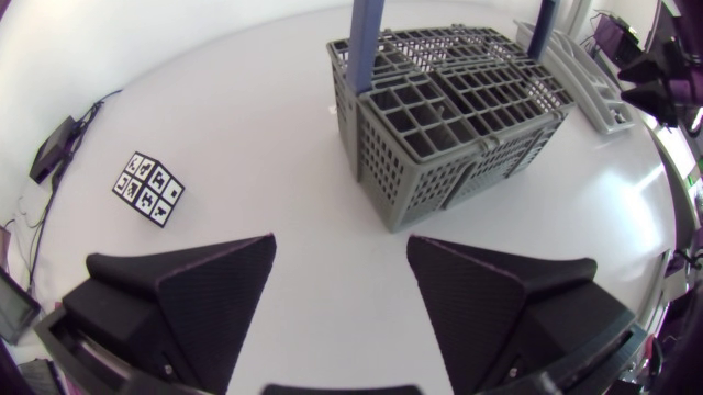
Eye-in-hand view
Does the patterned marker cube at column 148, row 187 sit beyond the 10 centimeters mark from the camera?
yep
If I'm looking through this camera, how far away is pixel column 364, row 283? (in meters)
I'd estimate 0.206 meters.
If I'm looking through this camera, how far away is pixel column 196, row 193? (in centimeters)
Roughly 26.3 centimeters.
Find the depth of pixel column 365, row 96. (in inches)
Its depth is about 5.9 inches.
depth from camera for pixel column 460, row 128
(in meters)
Somewhere near 0.141 meters.
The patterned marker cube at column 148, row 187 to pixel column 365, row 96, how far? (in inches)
My estimate is 9.3 inches.
